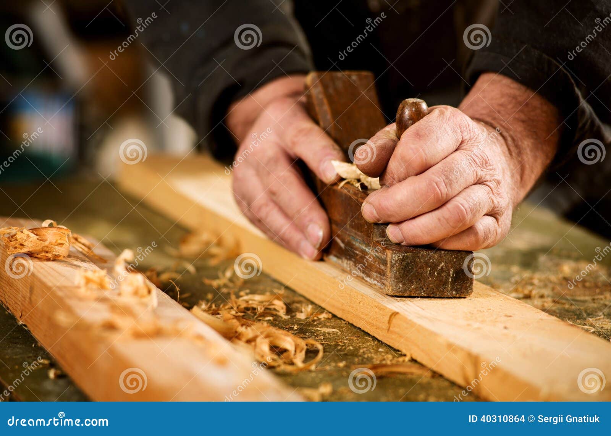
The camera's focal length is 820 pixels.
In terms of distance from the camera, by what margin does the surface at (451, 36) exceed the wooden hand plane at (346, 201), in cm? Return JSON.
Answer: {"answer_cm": 30.1}
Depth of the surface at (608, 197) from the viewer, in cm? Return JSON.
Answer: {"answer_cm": 89.4}
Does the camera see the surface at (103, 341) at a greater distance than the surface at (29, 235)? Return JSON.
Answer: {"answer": false}
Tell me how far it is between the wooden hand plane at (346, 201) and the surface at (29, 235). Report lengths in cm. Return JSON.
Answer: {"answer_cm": 24.2}
